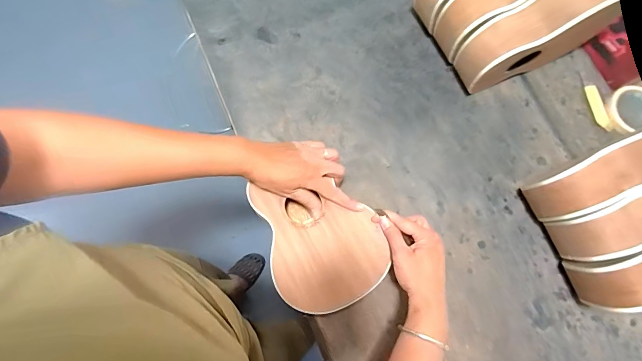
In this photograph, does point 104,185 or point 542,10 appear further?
point 542,10

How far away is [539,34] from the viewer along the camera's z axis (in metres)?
0.495

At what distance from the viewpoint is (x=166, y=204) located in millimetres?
1207

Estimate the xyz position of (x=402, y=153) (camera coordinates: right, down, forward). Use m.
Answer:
(0.144, -0.048, 0.599)

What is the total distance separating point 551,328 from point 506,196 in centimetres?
21.4

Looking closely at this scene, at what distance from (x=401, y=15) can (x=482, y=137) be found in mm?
279

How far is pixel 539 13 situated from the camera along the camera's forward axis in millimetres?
494

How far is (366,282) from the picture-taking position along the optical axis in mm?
478

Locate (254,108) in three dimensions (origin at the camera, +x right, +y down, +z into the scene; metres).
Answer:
(-0.118, -0.127, 0.605)

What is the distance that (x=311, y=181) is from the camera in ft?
1.575

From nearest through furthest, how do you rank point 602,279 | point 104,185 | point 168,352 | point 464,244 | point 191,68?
point 168,352 < point 104,185 < point 602,279 < point 464,244 < point 191,68

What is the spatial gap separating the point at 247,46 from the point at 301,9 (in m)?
0.128

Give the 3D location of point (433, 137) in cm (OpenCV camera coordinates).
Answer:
(19.9, -7.5, 60.4)

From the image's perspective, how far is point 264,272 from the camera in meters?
1.300

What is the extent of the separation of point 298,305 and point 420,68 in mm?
463

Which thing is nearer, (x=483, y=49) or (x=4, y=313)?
(x=4, y=313)

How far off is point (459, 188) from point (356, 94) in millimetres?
243

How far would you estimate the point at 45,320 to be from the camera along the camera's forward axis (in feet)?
0.613

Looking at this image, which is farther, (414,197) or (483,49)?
(414,197)

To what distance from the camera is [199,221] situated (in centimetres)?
124.8

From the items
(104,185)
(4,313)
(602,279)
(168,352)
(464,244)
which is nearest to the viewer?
(4,313)

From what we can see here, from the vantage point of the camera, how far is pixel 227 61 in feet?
2.038

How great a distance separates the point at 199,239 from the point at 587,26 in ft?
3.977
